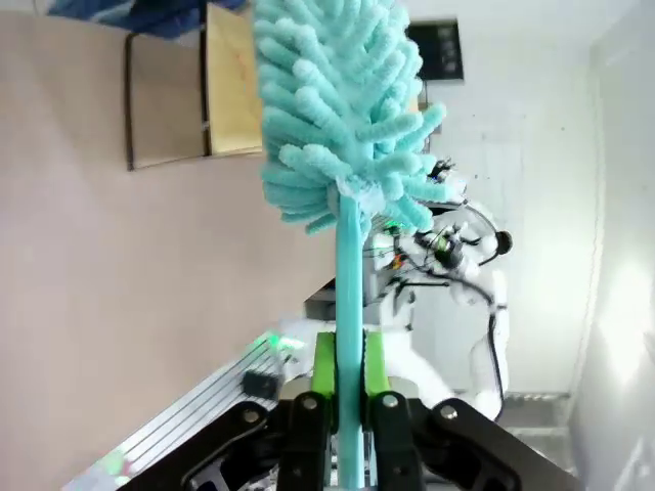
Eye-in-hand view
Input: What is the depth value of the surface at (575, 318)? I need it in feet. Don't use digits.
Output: Ten feet.
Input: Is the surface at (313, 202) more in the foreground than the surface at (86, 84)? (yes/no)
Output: Yes.
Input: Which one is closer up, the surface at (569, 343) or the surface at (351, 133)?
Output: The surface at (351, 133).
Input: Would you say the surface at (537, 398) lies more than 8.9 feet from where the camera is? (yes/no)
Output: Yes.
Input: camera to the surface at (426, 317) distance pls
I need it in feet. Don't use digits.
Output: Thirteen feet.
